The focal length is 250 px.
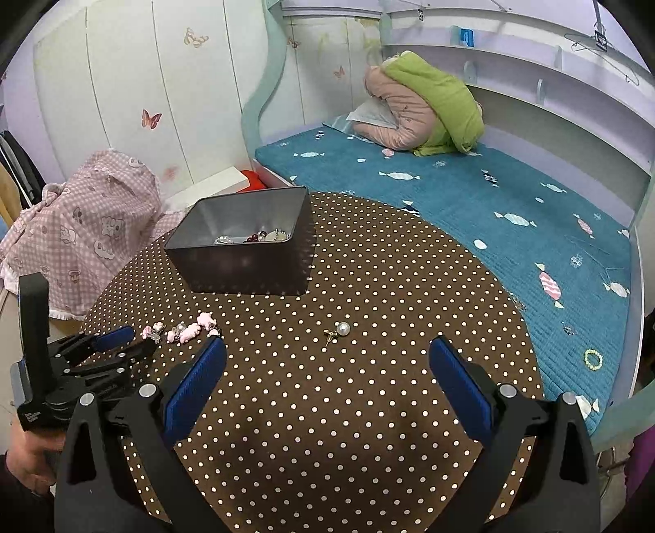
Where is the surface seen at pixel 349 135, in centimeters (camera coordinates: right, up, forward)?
(13.7, 79.8, 138.0)

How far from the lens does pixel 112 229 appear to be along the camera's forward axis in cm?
67.6

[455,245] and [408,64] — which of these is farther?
[408,64]

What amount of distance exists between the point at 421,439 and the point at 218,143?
1576 mm

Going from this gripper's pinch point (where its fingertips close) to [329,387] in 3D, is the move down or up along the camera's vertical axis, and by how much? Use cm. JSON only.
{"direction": "down", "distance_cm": 5.6}

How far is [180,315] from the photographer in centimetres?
24.4

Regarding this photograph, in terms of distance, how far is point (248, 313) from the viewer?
9.35 inches

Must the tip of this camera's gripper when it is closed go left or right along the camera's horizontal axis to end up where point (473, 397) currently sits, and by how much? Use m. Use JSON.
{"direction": "right", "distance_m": 0.048}

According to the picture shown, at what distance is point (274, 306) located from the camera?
241 millimetres

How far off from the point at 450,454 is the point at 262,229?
1.006ft

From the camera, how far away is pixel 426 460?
0.127m

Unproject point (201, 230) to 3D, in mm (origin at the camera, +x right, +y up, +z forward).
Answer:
(-156, 46, 286)

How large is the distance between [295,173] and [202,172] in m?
0.656

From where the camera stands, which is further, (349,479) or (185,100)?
(185,100)

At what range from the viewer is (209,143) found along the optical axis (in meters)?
1.231

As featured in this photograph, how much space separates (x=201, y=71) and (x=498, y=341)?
1.589 metres

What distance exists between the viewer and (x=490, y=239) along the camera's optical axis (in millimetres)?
657

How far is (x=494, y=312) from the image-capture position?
0.198 m

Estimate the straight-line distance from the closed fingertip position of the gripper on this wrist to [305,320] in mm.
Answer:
100

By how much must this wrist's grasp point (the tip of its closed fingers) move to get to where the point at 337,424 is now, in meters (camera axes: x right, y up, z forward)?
(0.006, -0.077, 0.028)

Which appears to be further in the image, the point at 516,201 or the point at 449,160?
the point at 449,160

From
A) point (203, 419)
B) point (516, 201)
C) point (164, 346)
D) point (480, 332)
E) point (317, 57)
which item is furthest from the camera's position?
point (317, 57)

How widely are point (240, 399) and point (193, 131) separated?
146.5 cm

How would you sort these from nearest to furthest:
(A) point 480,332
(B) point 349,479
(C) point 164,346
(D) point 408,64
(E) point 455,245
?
(B) point 349,479, (A) point 480,332, (C) point 164,346, (E) point 455,245, (D) point 408,64

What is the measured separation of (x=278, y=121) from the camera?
1.373 m

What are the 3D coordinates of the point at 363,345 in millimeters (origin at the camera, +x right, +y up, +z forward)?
(30, -64, 202)

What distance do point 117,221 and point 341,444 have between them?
1.025 metres
